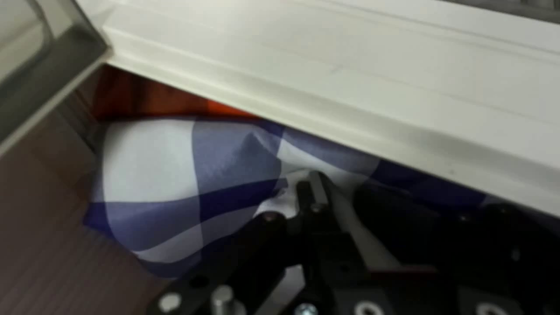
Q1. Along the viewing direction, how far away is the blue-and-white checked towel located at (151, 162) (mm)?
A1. 167

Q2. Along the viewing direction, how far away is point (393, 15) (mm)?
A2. 120

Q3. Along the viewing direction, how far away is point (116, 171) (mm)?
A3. 170

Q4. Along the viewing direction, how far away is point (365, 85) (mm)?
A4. 106

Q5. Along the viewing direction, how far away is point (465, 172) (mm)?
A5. 100

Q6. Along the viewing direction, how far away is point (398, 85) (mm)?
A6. 105

